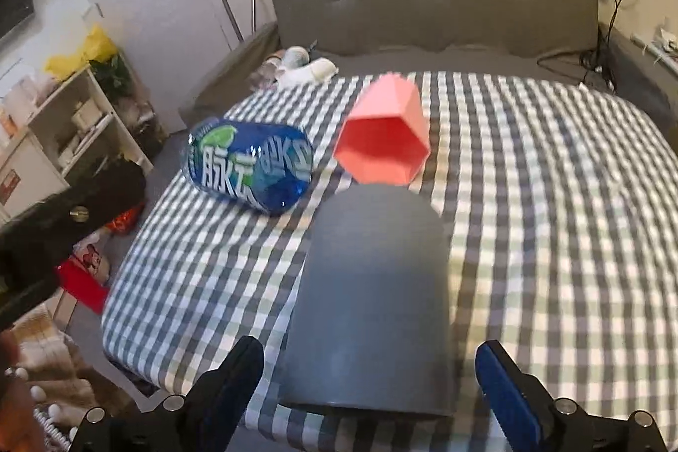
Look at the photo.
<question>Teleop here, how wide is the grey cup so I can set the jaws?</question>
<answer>about 6.4cm</answer>
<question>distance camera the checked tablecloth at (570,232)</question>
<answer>about 18.1cm</answer>
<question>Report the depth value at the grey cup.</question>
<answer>about 10.9cm</answer>
